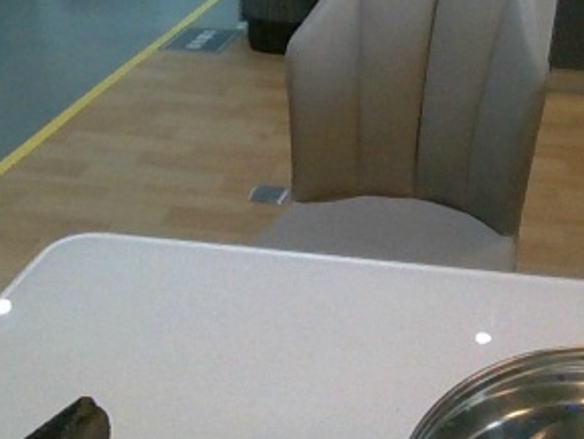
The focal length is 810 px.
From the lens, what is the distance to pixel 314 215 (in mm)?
1557

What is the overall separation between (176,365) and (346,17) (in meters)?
0.963

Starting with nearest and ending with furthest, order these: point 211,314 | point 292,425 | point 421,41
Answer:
point 292,425
point 211,314
point 421,41

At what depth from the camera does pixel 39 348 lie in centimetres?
71.3

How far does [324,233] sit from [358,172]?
0.182m

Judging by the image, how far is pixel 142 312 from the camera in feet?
2.488

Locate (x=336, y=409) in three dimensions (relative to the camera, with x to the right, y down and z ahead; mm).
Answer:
(36, 150, 631)

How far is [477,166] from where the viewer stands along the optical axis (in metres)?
1.485

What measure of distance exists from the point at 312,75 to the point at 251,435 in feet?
3.237

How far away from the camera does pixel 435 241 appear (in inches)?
57.08

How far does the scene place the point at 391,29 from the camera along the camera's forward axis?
149.9 centimetres

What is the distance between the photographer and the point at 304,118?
1.526 m

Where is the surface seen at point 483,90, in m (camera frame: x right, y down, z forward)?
(0.346, -0.232, 1.442)

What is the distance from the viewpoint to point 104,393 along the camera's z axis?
0.659 metres

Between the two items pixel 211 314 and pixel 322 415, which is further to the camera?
pixel 211 314

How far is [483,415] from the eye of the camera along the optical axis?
1.343 ft

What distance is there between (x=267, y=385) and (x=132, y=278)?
0.711ft

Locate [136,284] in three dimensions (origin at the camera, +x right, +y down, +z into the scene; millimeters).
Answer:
(-150, 64, 800)

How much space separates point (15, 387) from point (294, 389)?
0.226m

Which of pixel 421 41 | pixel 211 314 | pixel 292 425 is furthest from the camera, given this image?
pixel 421 41

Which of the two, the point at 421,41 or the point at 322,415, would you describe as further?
the point at 421,41

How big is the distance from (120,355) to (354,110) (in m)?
0.953
